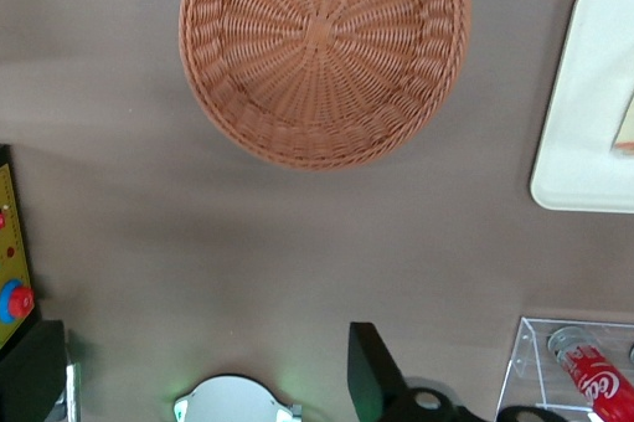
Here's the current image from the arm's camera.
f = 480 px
For the jaws to reach the round reddish-brown wicker basket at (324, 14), they need to travel 3.9 inches right, 6.5 inches up and 15.5 inches forward.
